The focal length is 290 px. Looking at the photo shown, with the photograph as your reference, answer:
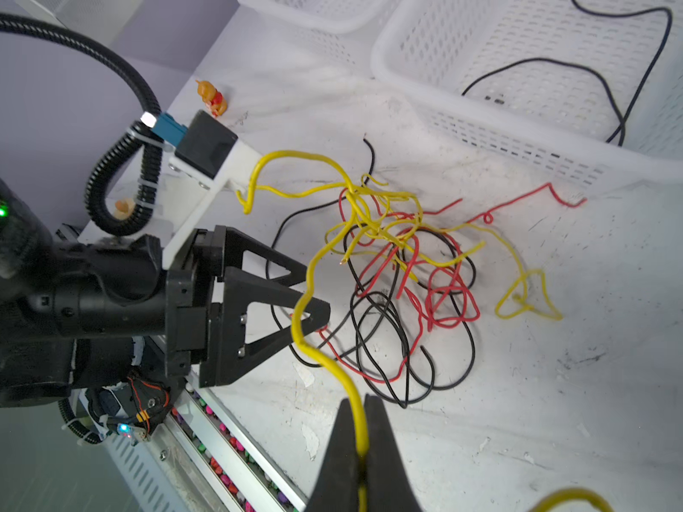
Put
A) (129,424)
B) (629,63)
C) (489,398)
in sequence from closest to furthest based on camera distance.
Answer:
(489,398) < (629,63) < (129,424)

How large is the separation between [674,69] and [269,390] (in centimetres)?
49.5

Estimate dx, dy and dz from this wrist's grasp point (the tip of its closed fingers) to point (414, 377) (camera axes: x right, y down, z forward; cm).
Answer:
(6.5, 5.9, 17.3)

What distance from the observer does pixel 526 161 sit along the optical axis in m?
0.258

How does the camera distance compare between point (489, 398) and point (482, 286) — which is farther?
point (482, 286)

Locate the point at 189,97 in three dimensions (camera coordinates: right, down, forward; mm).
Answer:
(-268, -266, 523)

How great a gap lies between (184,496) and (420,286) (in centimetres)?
32.1

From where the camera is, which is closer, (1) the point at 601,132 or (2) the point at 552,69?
(1) the point at 601,132

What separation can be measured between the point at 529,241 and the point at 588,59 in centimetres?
19.9

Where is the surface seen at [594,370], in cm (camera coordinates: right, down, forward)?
(20.6, 8.7, 22.3)

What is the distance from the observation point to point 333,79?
41.2 centimetres

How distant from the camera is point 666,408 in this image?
20.3cm

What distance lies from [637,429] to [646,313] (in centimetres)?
8.4

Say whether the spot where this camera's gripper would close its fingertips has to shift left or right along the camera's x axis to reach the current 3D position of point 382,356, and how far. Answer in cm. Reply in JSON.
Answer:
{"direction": "right", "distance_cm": 3.7}

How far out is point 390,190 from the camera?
33.3cm

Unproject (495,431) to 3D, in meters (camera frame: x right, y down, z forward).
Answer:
(0.130, 0.137, 0.237)

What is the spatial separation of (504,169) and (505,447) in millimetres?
244

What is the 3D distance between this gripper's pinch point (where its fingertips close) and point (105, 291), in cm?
16.2

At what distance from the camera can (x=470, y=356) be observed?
258 millimetres

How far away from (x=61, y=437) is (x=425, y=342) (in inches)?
19.01

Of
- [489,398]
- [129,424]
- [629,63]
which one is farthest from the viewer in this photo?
[129,424]

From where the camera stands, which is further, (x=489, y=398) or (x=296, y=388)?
(x=296, y=388)

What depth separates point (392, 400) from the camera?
27.1cm

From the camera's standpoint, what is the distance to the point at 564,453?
0.217 metres

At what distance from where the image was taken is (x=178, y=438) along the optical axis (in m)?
0.345

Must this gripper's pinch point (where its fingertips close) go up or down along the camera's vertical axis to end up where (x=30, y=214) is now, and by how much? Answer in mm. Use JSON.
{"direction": "up", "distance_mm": 67}

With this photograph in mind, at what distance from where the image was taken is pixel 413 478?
0.817ft
